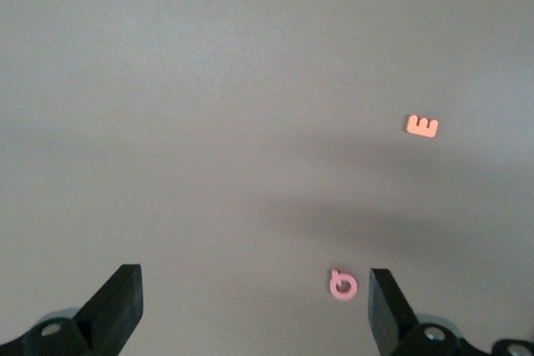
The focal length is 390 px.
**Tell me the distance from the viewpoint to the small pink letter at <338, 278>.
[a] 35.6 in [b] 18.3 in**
[b] 18.3 in

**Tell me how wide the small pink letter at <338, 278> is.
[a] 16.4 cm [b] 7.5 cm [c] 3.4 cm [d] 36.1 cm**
[c] 3.4 cm

